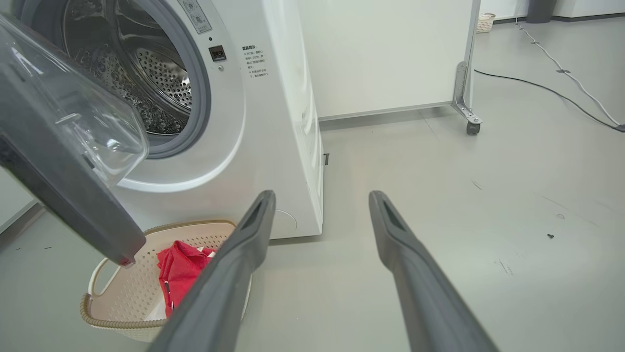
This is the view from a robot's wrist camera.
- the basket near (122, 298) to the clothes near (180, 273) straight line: 0.144 metres
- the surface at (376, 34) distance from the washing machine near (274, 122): 0.661 metres
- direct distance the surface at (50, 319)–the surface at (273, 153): 0.725 metres
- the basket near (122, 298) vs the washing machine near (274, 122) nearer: the washing machine
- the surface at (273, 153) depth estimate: 0.457 metres
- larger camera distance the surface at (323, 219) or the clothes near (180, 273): the surface at (323, 219)
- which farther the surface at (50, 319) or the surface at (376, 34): the surface at (376, 34)
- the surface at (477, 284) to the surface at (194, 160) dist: 0.632 metres
